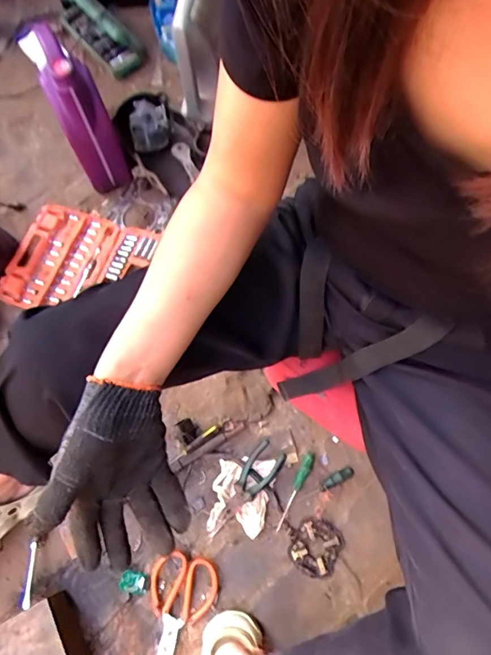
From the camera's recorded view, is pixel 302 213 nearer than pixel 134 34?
Yes

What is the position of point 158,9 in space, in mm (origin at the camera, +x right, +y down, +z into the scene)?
(-233, -847, 1158)

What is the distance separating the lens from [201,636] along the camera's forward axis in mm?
703

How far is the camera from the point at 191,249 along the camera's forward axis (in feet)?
1.234

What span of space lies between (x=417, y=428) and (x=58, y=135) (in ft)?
3.620

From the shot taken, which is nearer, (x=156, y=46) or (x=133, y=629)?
(x=133, y=629)

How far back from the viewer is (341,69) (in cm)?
22.0

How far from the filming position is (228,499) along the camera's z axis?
76.8 centimetres

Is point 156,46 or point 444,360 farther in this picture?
point 156,46

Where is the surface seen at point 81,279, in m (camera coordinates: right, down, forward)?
(-0.336, -0.098, 0.892)

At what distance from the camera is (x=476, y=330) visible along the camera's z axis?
44.5 cm

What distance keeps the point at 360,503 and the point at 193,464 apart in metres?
0.305

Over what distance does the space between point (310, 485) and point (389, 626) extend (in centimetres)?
32.2

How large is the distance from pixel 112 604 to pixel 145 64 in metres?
1.232

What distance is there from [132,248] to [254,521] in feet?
1.942

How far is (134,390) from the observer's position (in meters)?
0.357

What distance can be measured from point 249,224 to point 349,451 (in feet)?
1.826

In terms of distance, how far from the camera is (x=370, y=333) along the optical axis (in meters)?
0.487

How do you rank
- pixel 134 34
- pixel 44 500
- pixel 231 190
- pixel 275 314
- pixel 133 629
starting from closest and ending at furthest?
pixel 44 500 → pixel 231 190 → pixel 275 314 → pixel 133 629 → pixel 134 34

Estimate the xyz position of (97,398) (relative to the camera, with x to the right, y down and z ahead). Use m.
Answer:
(-0.115, 0.055, 0.339)

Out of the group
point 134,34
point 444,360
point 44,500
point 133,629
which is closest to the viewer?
point 44,500

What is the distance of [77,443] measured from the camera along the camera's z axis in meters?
0.325

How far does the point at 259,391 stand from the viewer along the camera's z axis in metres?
0.835
